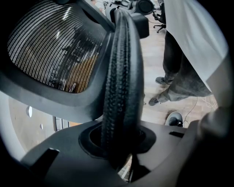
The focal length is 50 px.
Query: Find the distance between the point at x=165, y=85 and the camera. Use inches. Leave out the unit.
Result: 30.0
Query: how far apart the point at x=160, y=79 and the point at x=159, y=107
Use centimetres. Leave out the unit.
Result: 47.2
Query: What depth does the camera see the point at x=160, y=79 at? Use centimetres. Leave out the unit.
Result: 78.1
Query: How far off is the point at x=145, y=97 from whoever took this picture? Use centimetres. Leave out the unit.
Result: 91.7
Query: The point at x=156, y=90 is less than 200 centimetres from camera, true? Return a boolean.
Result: true
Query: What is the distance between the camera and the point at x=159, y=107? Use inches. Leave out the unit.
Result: 30.4
